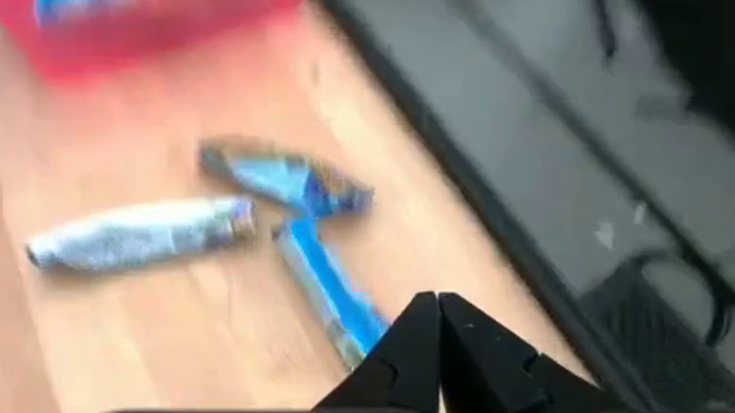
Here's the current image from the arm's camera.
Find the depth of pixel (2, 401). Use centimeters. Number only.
27.7
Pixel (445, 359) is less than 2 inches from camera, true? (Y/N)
N
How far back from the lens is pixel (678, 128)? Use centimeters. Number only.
176.9
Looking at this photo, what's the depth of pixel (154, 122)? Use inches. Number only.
15.8
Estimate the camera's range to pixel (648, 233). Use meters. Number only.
1.423
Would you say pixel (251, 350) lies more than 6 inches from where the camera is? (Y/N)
Y
